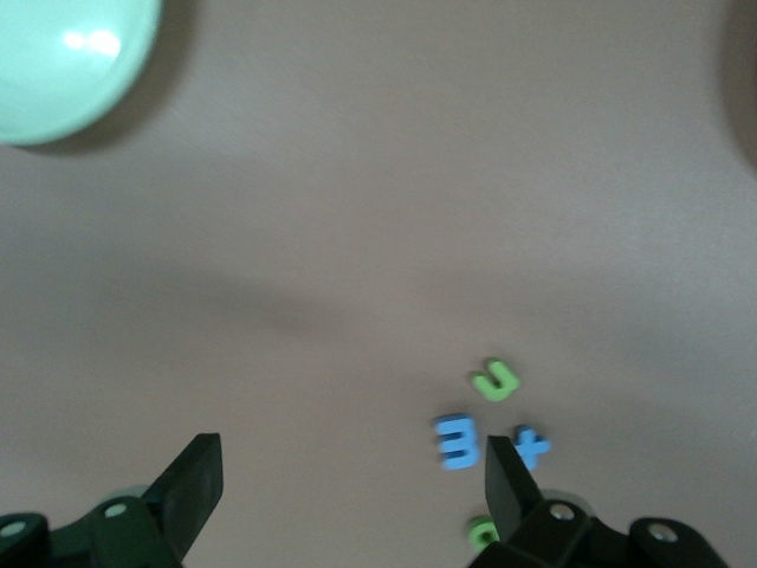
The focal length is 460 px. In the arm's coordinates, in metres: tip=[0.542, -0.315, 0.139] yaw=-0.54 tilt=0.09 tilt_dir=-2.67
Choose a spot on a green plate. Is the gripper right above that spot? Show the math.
Green plate: pixel (72, 53)
Going straight down, the gripper lands at: (377, 345)
Error right in the image ~ -0.183 m
Error up in the image ~ 0.187 m
Image right, in the arm's axes = (cos(yaw), sin(yaw)) = (cos(-0.54), sin(-0.54)) = (0.858, -0.514)
Image up, in the arm's axes = (-sin(yaw), cos(yaw)) = (0.514, 0.858)
Move = error right * image right + error up * image up = -0.183 * (0.858, -0.514) + 0.187 * (0.514, 0.858) = (-0.061, 0.255) m
Goal = tip + move = (0.542, -0.315) + (-0.061, 0.255) = (0.481, -0.060) m
Distance to move = sqrt((-0.061)**2 + 0.255**2) = 0.262 m
Lined up (within 0.02 m)? 0.262 >= 0.02, so no
